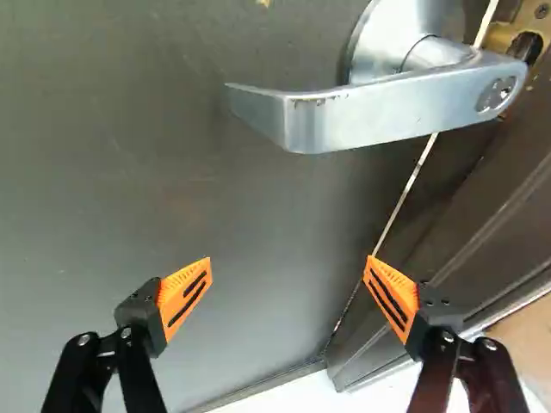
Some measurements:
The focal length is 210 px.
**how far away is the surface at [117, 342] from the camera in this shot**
It's roughly 9.9 centimetres from the lens.

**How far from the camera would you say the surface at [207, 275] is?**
17.4 centimetres.

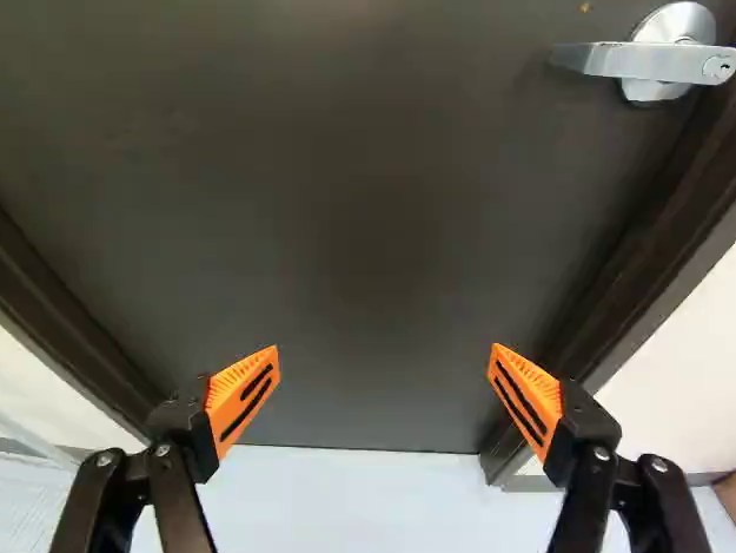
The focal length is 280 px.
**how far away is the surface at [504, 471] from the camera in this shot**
It's roughly 74.6 centimetres from the lens.

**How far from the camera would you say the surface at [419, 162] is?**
34.2 centimetres.

